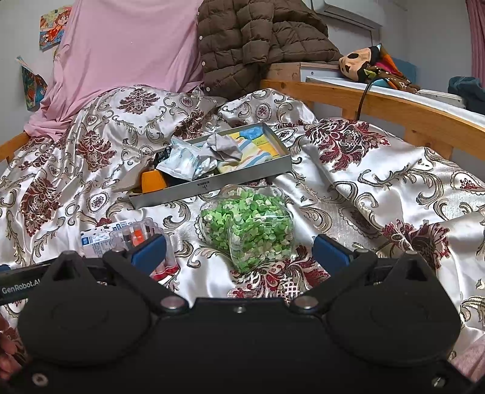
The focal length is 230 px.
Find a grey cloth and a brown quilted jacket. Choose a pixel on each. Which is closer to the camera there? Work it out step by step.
Grey cloth: pixel (223, 148), depth: about 47.4 cm
Brown quilted jacket: pixel (243, 36), depth: about 81.0 cm
Compare the depths: 47.4 < 81.0
Closer: grey cloth
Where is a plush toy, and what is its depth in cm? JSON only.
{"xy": [364, 65], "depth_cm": 55.2}
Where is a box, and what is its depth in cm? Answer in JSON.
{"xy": [280, 164], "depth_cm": 46.0}
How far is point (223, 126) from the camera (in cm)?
77.9
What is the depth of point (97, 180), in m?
0.553
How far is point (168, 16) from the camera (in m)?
0.977
